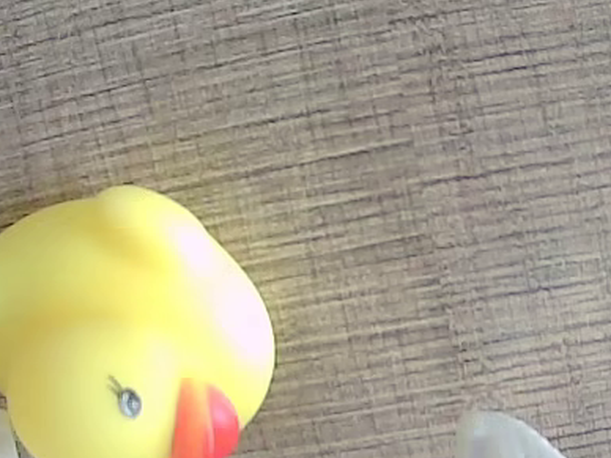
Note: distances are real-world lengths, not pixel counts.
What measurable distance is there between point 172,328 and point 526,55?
0.049 m

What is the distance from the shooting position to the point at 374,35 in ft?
0.306

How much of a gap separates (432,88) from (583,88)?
1.7 cm

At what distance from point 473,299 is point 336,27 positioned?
0.122 ft

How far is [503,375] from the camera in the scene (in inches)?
4.26

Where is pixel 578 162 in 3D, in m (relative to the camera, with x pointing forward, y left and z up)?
(0.097, -0.032, 0.008)

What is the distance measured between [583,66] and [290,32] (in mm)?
33

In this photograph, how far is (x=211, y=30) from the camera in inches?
3.74

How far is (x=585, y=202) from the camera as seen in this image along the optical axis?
3.88 inches

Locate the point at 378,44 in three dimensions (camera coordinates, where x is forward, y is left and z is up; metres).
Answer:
(0.094, -0.008, 0.020)

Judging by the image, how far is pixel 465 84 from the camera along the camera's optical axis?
0.094 metres

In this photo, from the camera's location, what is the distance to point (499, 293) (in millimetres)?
104

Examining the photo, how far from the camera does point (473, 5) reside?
0.091 meters

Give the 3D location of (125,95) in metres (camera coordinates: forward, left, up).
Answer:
(0.099, 0.021, 0.016)

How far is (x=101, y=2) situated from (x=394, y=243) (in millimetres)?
45

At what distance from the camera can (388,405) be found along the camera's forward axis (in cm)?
11.1

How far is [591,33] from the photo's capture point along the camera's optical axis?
0.297ft
